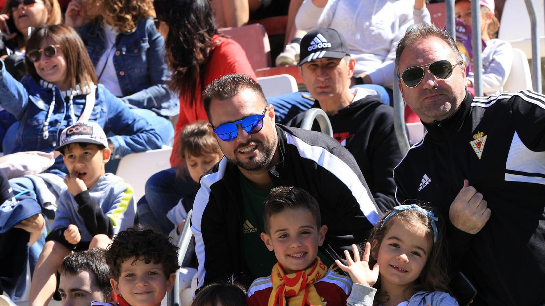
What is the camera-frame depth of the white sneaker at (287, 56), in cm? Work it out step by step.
Opposite edges: (275, 58), (298, 58)
Real size parallel to the image plane ≈ 16.4 cm
Apparent size = 298 - 275 = 23 px
Focal length ≈ 1930 px
Depth = focal length · real size / apparent size = 1930 · 16.4 / 23 = 1376.2 cm
